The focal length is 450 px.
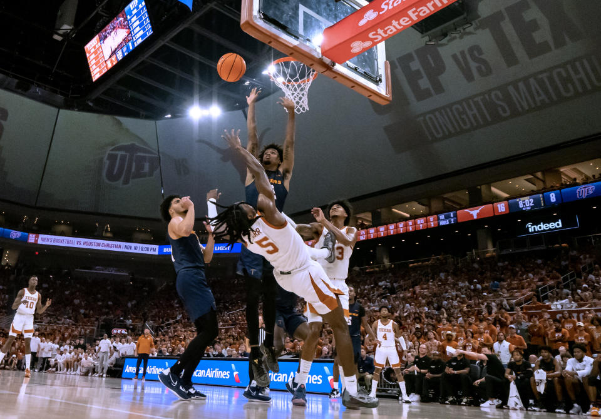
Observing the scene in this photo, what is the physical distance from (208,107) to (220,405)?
18.5m

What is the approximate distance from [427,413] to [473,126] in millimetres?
14758

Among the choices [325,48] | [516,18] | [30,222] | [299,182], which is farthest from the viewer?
[30,222]

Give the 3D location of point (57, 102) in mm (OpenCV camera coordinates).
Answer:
(-12207, -5371, 22516)

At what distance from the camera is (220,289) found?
28766 millimetres

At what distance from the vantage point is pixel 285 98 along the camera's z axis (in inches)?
200

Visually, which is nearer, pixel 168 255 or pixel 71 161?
pixel 71 161

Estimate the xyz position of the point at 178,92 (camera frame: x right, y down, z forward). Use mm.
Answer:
(-5379, -5158, 19766)

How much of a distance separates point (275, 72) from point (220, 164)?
16073 mm

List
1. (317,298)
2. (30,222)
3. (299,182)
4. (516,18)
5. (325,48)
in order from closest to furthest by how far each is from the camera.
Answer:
(317,298), (325,48), (516,18), (299,182), (30,222)

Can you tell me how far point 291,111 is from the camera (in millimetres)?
4727

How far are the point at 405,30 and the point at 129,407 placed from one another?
14747 mm

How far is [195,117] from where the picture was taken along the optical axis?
22125 millimetres

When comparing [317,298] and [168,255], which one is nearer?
[317,298]

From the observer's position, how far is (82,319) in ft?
80.8

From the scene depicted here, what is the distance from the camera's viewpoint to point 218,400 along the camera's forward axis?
4582 millimetres

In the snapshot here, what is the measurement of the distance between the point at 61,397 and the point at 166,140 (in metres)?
21.2

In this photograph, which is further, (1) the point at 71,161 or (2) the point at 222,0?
(1) the point at 71,161

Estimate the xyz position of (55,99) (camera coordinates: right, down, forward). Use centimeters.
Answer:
(-1232, -556, 2250)

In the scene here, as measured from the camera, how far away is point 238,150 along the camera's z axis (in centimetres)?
340

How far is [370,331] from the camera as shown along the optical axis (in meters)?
6.73

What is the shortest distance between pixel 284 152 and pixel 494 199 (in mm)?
18205

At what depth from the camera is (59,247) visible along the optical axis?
26781mm
